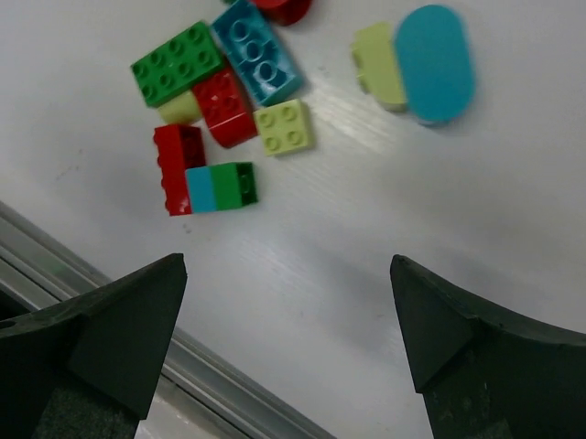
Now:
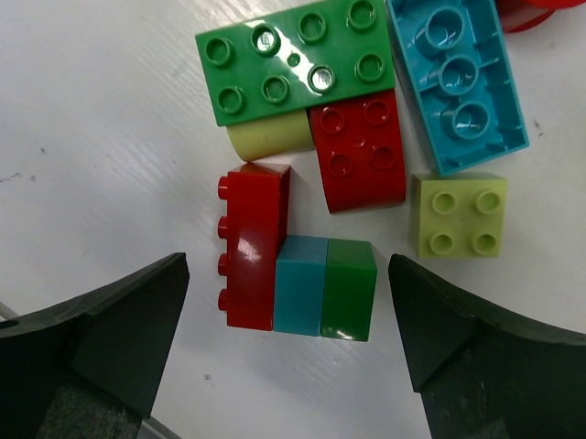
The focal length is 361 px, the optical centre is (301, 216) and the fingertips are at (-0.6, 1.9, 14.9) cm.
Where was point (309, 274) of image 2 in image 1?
[203, 177]
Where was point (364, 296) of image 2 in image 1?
[233, 182]
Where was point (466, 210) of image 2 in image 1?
[279, 121]
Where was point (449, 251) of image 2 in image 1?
[276, 146]
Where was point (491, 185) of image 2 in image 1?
[287, 103]
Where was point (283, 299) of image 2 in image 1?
[193, 194]
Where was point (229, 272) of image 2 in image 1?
[165, 186]
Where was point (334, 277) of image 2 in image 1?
[215, 173]
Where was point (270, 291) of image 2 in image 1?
[186, 191]
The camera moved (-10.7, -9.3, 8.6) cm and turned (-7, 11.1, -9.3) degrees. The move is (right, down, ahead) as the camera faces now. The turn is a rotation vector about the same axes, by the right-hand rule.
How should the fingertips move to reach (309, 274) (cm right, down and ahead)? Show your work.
In image 1: (203, 177)
Lens distortion: small
With the camera's turn undone = (203, 177) rotated by (7, -11.1, 9.3) degrees = (132, 104)
Disparity in x = 132 - 309 = -177 px
Pixels from centre = 132 - 301 = -169 px
Depth = (focal length × move right - pixels from centre × move ahead) / disparity = (361 × (-10.7) - (-169) × 8.6) / (-177) = (-3862.7 - (-1453.4)) / (-177) = -2409.3 / (-177) = 13.6 cm
Right of the camera = (x - centre x) × depth / focal length = (309 - 301) × 13.6 / 361 = 0.3 cm
Down from the camera = (y - centre y) × depth / focal length = (274 - 216) × 13.6 / 361 = 2.2 cm
Offset = (right, down, depth) - fingertips = (0.3, 2.2, 13.6) - (-0.6, 1.9, 14.9) = (0.9, 0.3, -1.3) cm
Is that point where the fingertips would close? yes
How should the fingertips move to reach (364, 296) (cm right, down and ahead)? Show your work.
In image 1: (233, 182)
Lens distortion: small
With the camera's turn undone = (233, 182) rotated by (7, -11.1, 9.3) degrees = (166, 116)
Disparity in x = 166 - 364 = -198 px
Pixels from centre = 166 - 301 = -135 px
Depth = (focal length × move right - pixels from centre × move ahead) / disparity = (361 × (-10.7) - (-135) × 8.6) / (-198) = (-3862.7 - (-1161)) / (-198) = -2701.7 / (-198) = 13.6 cm
Right of the camera = (x - centre x) × depth / focal length = (364 - 301) × 13.6 / 361 = 2.4 cm
Down from the camera = (y - centre y) × depth / focal length = (296 - 216) × 13.6 / 361 = 3.0 cm
Offset = (right, down, depth) - fingertips = (2.4, 3.0, 13.6) - (-0.6, 1.9, 14.9) = (3.0, 1.1, -1.3) cm
Is that point where the fingertips would close? maybe
